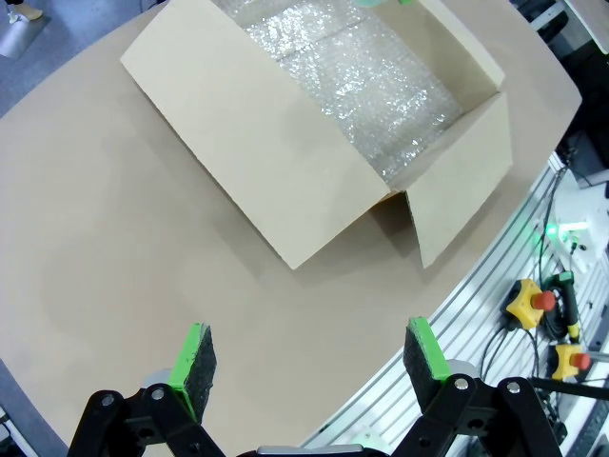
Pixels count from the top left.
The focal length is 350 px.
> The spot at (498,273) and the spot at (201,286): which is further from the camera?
spot at (498,273)
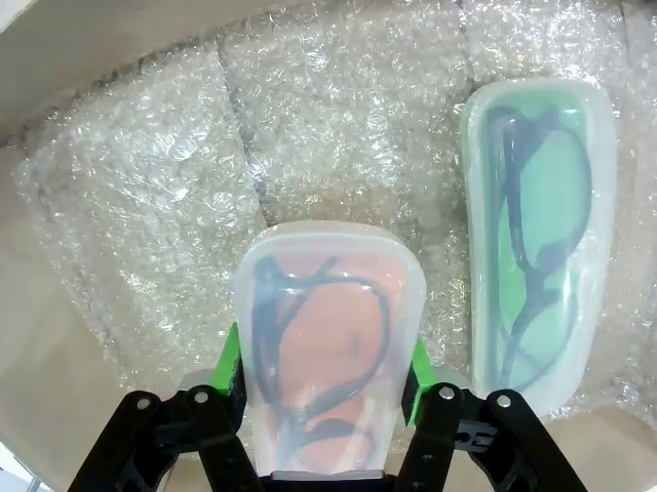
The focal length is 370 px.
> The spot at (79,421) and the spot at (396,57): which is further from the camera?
spot at (79,421)
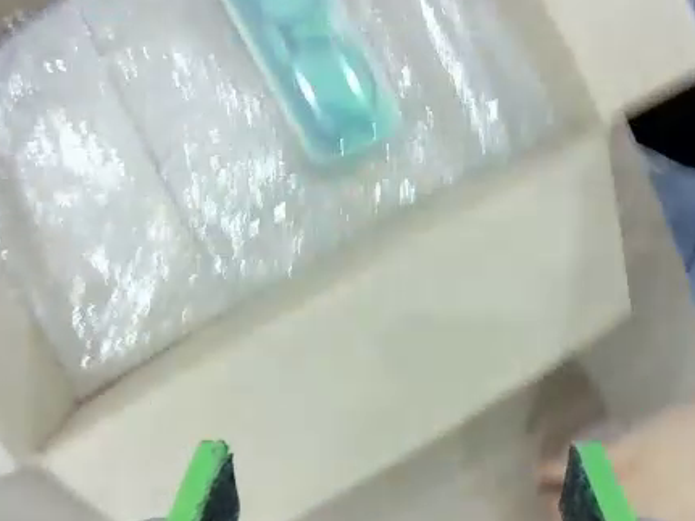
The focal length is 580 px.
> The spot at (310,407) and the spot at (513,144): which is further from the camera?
spot at (513,144)
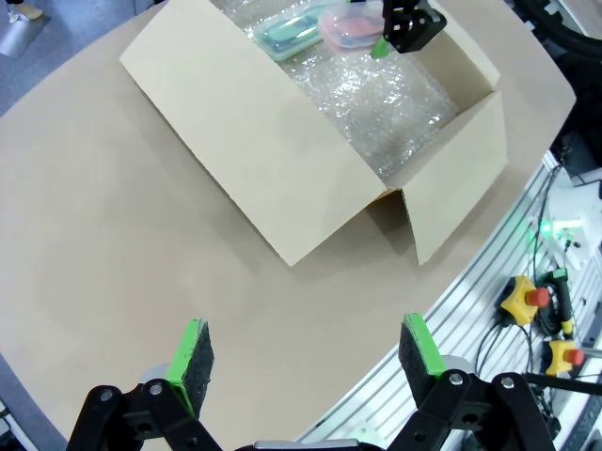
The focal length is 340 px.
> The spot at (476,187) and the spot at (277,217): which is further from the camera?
spot at (476,187)
